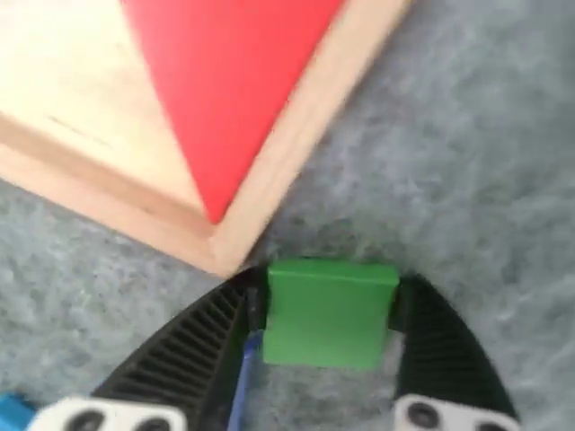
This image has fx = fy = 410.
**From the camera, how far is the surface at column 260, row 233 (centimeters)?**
Estimated at 10.3 centimeters.

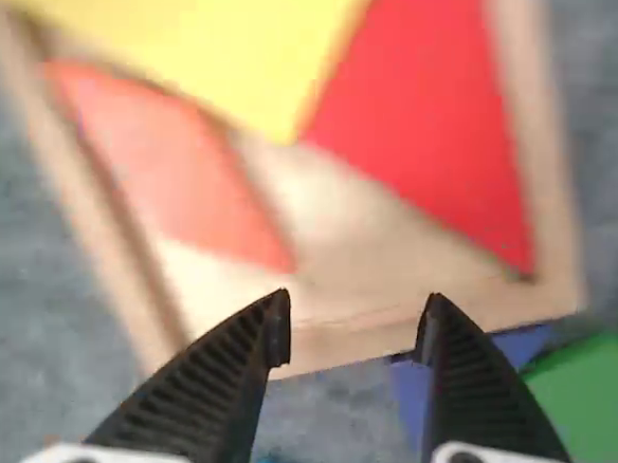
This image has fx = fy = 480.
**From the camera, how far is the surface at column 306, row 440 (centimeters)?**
Estimated at 15.3 centimeters.

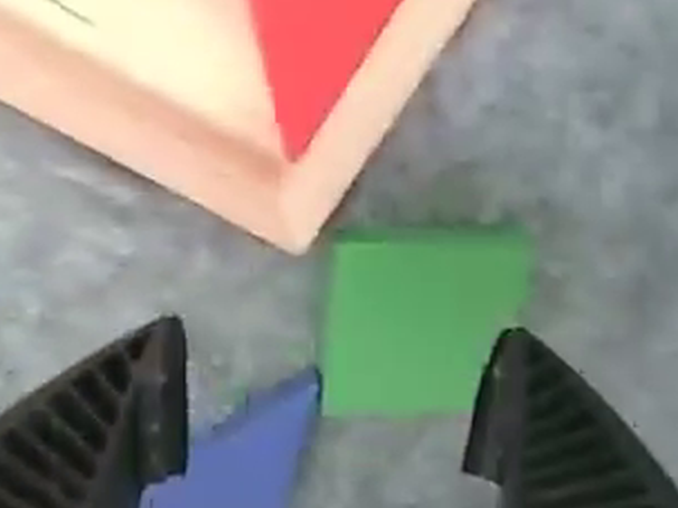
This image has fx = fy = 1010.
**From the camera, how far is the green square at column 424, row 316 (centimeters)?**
Estimated at 18.5 centimeters.

